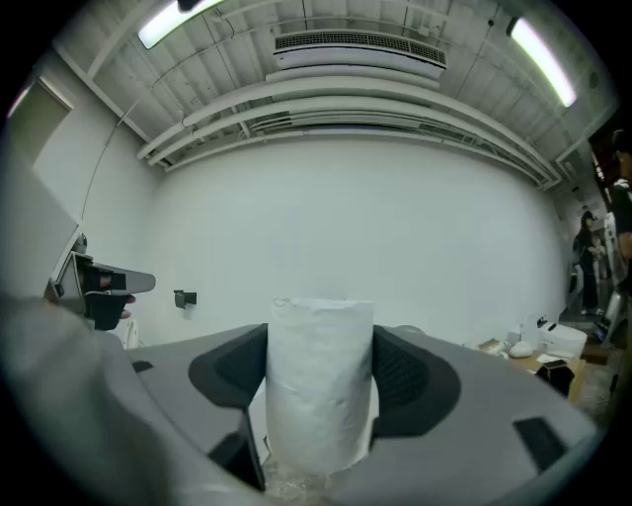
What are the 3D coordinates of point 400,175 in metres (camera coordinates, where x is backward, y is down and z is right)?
(-1.064, -0.634, 0.687)

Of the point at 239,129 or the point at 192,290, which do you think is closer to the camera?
the point at 192,290

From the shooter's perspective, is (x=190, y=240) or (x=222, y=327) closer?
(x=222, y=327)

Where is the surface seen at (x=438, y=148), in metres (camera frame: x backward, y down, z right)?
(-1.111, -1.080, 1.270)

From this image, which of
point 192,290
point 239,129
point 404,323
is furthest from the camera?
point 239,129

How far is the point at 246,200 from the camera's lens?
3.727 ft

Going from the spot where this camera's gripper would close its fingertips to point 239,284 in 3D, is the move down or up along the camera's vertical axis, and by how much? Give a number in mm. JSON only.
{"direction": "down", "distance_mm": 177}

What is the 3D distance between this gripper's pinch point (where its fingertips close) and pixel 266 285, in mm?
936

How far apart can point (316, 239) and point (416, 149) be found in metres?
1.324

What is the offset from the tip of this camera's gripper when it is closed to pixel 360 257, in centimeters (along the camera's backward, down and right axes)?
(-83.5, -1.7, 28.8)

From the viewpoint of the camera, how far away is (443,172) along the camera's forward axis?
3.423 feet

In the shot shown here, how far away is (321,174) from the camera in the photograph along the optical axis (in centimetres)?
112.1

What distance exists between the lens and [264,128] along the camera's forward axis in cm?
118.6

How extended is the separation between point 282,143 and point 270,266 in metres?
1.180

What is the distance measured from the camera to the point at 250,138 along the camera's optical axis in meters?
1.184

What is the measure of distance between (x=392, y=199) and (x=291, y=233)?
793 millimetres

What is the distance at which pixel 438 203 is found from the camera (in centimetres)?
98.4

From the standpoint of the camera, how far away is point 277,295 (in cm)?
94.0

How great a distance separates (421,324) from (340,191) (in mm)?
1099

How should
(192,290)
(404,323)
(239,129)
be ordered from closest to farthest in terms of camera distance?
(404,323), (192,290), (239,129)

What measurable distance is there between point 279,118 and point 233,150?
0.626 meters

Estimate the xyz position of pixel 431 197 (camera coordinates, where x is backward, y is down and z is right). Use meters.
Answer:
(-1.001, -0.445, 0.923)

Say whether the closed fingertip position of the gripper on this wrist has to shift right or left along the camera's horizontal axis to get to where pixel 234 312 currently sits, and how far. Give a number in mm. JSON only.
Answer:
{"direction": "left", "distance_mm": 582}

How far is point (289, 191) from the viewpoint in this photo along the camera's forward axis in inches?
43.68

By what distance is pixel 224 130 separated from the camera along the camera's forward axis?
135.5 centimetres

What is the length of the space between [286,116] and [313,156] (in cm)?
48.7
